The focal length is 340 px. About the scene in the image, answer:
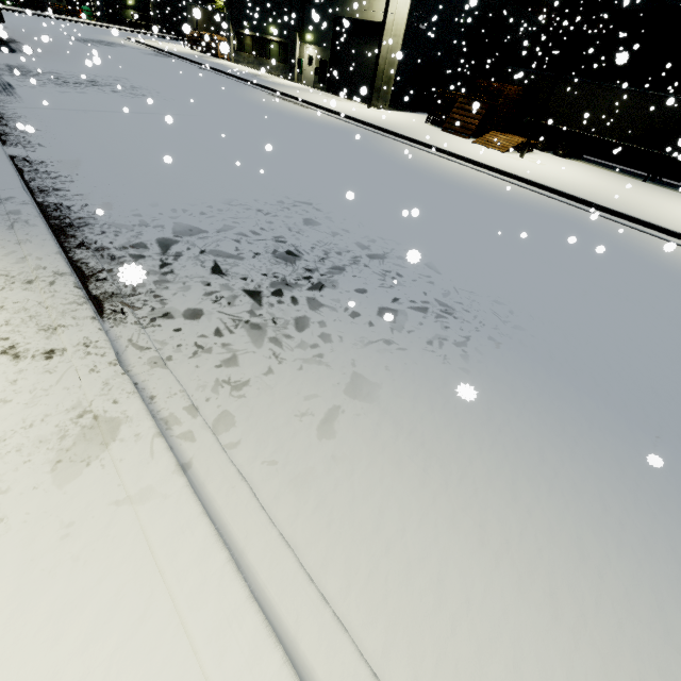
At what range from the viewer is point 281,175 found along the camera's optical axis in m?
9.69

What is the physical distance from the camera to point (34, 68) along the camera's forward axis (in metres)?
15.9

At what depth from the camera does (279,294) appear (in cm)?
517

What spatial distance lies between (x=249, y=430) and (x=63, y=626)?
67.8 inches

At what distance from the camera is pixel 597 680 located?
231 cm

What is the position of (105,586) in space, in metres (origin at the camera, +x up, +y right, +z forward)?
(-1.49, -1.42, 2.06)

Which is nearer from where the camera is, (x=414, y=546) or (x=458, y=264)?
(x=414, y=546)

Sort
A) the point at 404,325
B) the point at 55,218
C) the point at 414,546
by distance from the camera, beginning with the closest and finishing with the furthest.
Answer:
the point at 414,546
the point at 404,325
the point at 55,218

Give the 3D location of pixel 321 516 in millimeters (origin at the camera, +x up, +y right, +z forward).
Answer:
(-1464, -155, 2830)

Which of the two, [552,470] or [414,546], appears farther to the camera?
[552,470]

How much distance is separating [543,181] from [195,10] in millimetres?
13000

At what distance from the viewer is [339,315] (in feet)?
16.4

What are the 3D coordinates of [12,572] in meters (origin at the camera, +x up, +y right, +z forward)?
(-1.39, -1.97, 2.04)

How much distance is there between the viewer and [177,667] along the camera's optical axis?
6.07ft

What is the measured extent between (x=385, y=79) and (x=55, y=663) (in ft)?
96.1

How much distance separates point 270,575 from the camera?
2.39m

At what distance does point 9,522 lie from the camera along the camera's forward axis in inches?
87.7

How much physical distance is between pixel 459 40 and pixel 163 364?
106 feet

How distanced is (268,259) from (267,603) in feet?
16.1

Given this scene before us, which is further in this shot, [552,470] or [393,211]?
[393,211]

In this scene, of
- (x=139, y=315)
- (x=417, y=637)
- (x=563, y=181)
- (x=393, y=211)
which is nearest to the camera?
(x=417, y=637)

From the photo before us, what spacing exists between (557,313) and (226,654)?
6.60m

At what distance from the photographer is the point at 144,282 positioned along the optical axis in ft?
15.9
